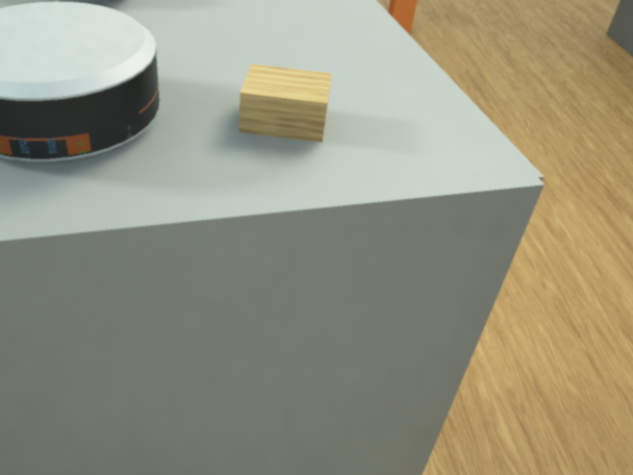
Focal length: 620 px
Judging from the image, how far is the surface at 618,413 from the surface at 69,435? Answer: About 56.7 inches.
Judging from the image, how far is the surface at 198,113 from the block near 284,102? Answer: About 1.8 inches.
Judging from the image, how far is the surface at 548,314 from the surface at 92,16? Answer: About 62.6 inches.
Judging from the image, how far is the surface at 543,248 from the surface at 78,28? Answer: About 70.3 inches.
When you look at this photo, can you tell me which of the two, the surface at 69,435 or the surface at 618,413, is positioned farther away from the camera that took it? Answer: The surface at 618,413, it's more distant.
